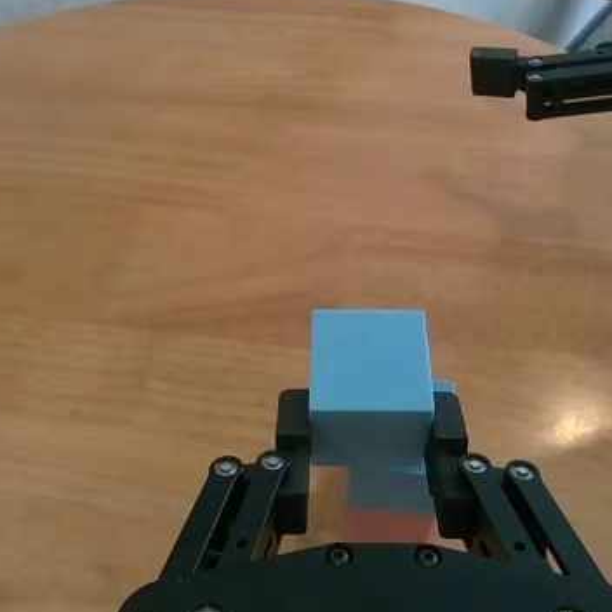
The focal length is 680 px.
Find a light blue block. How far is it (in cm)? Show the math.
Position in the image: (371, 355)
Edges: (371, 310), (371, 466)
Apparent size = 466 − 310 = 156 px
True size ≈ 4.1 cm
Distance = focal length × true size / apparent size = 680 × 4.1 / 156 = 17.9 cm
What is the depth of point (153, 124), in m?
0.387
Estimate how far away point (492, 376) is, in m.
0.274
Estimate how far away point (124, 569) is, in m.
0.223
